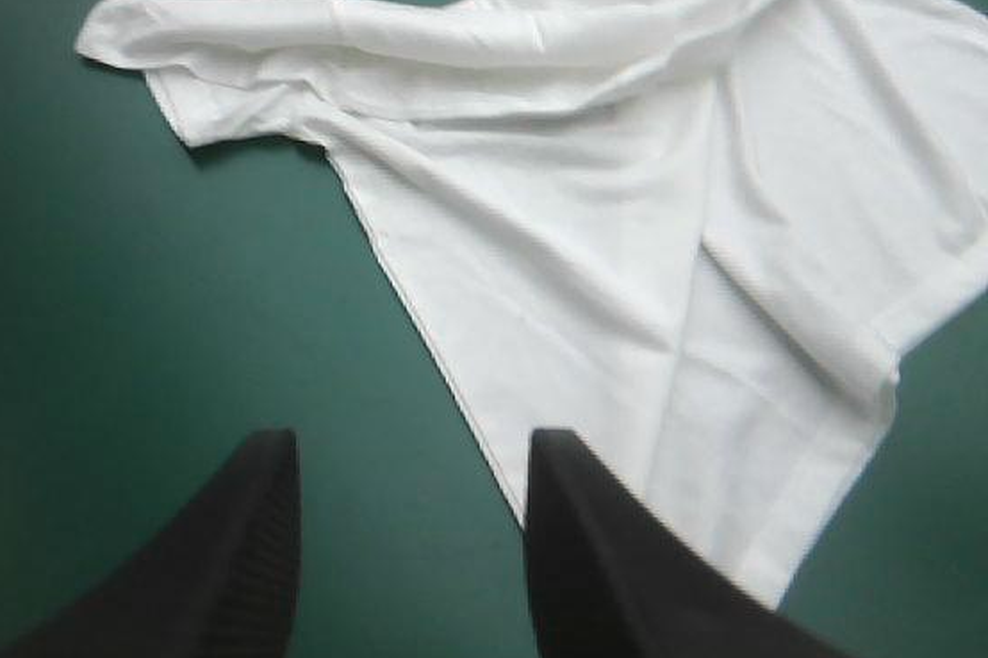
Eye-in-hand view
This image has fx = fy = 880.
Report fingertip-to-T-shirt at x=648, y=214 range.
About 41.2 centimeters.
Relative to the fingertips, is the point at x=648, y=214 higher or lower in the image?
Higher.
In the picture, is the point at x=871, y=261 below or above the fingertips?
Above.
